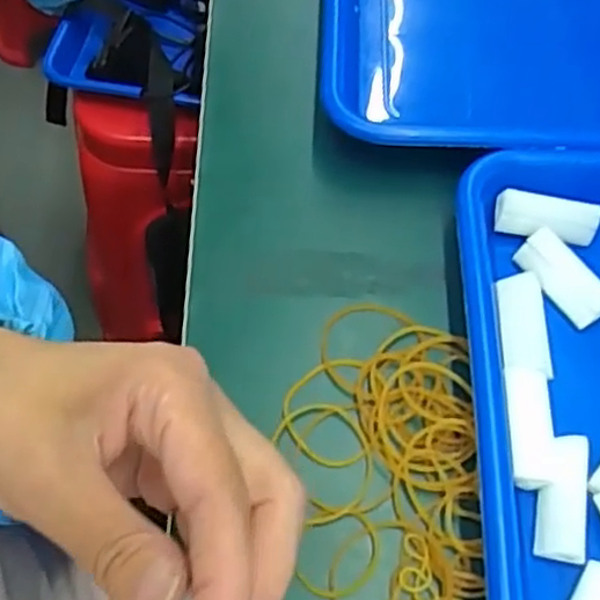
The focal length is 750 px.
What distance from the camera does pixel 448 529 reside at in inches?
11.66

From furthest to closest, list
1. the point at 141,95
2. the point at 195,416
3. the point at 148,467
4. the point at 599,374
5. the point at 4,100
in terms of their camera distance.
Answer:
the point at 4,100
the point at 141,95
the point at 599,374
the point at 148,467
the point at 195,416

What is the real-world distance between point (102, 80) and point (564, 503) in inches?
23.35

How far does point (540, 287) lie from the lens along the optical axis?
32.7 cm

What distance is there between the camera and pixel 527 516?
0.956 ft

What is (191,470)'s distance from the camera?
0.19 m

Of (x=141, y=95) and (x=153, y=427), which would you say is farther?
(x=141, y=95)

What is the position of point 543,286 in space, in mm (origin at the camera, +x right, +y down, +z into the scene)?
(110, -6, 337)

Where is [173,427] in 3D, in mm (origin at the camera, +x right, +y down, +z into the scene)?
(-34, 34, 201)

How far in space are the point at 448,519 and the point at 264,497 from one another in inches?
4.57

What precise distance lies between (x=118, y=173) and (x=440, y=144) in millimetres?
481

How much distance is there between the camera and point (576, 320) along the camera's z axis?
1.081 feet

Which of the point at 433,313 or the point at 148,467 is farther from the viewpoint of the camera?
the point at 433,313

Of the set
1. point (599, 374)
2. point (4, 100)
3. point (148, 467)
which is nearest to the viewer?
point (148, 467)

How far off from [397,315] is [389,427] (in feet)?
0.18

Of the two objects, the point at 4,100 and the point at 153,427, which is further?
the point at 4,100

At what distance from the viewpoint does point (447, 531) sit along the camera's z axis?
0.30 metres

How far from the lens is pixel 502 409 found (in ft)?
0.99

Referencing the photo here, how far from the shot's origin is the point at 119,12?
0.75 metres

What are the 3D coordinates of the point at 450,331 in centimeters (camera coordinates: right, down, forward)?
(6.7, 1.4, 33.3)

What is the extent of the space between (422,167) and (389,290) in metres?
0.07

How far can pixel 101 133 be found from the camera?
2.407 ft

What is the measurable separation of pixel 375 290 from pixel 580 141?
12.0cm
